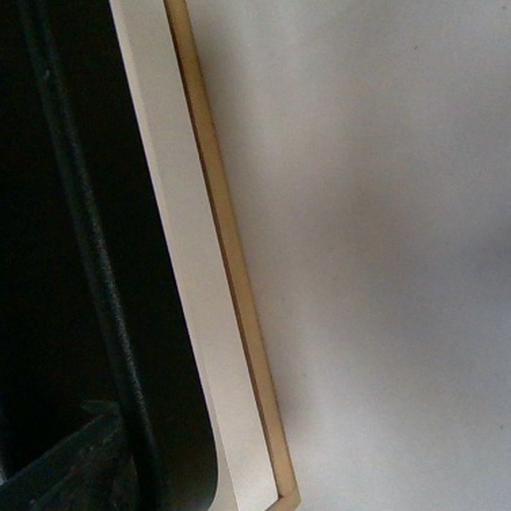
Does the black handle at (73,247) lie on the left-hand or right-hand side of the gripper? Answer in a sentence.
With respect to the fingers, the black handle at (73,247) is located on the left.

